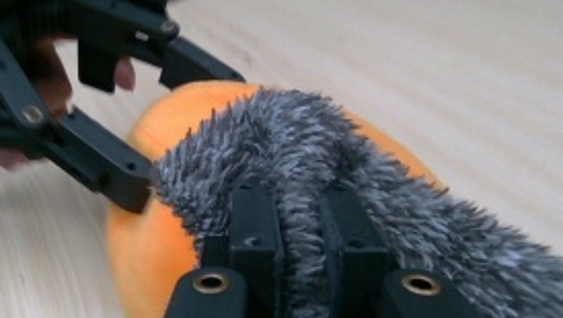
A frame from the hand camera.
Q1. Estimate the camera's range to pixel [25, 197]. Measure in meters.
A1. 0.294

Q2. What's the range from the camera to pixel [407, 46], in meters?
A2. 0.397

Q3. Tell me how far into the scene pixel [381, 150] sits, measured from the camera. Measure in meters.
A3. 0.133

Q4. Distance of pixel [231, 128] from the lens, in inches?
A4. 4.8

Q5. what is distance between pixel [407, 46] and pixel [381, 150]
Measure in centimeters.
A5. 29.2

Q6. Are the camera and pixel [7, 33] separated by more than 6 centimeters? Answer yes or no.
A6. Yes

